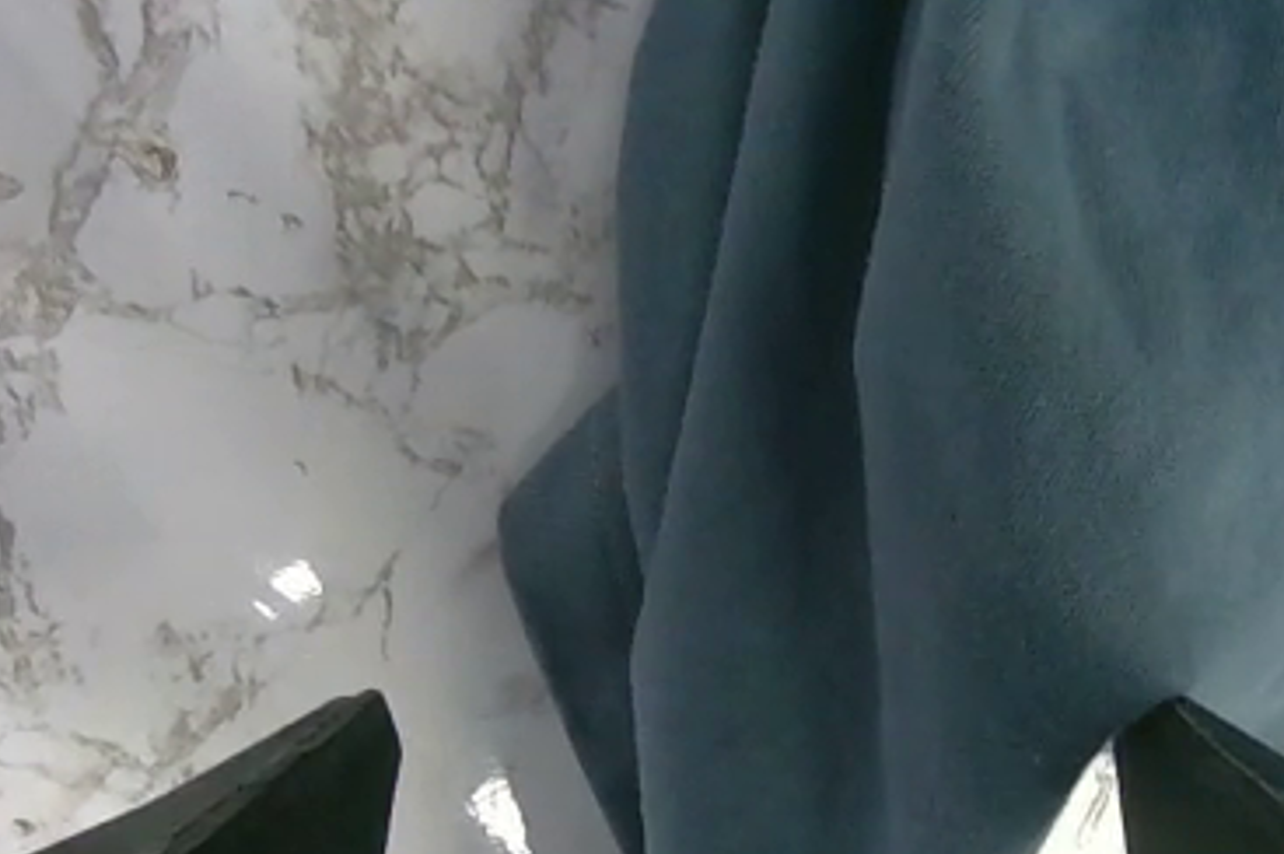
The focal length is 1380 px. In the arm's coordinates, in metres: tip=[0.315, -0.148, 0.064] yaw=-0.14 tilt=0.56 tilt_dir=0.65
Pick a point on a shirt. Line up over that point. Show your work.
Shirt: at (1093, 334)
Spot straight below the gripper: (670, 617)
Error right in the picture ≈ 0.030 m
Error up in the picture ≈ 0.044 m
Picture right, in the arm's axes = (cos(yaw), sin(yaw)) = (cos(-0.14), sin(-0.14)) = (0.990, -0.140)
Picture up, in the arm's axes = (-sin(yaw), cos(yaw)) = (0.140, 0.990)
Move = error right * picture right + error up * picture up = 0.030 * (0.990, -0.140) + 0.044 * (0.140, 0.990) = (0.036, 0.039) m
Goal = tip + move = (0.315, -0.148) + (0.036, 0.039) = (0.351, -0.109) m
Distance to move = sqrt(0.036^2 + 0.039^2) = 0.053 m
Lined up to begin with (within 0.02 m)? 0.053 >= 0.02, so no
